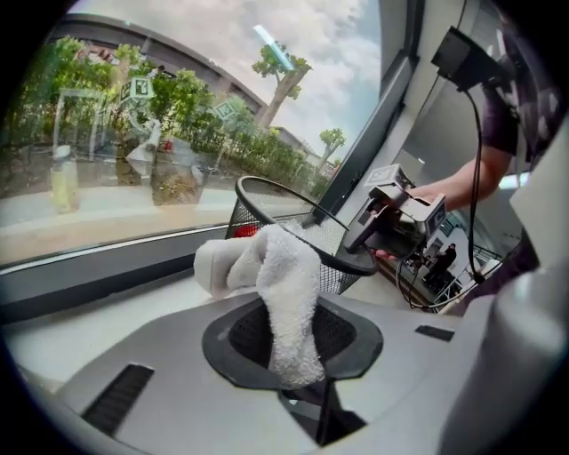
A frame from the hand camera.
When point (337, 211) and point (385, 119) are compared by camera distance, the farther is point (337, 211).
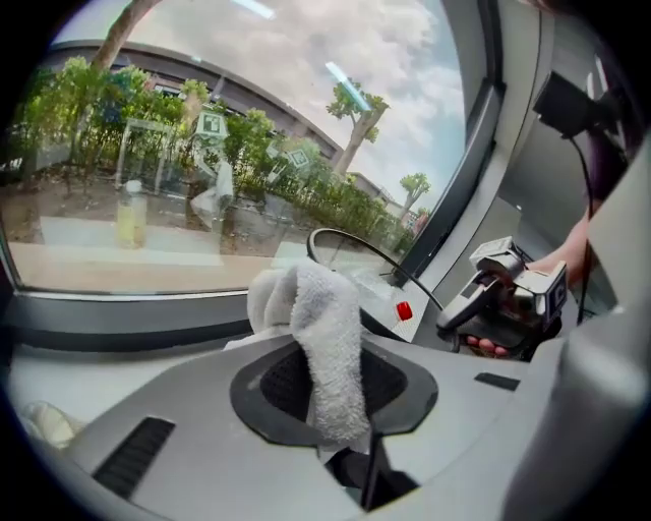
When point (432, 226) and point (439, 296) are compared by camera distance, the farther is point (439, 296).
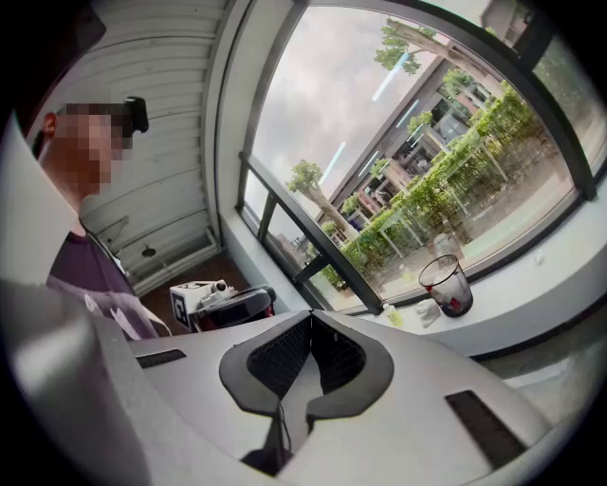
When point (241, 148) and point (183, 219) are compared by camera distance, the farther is point (183, 219).
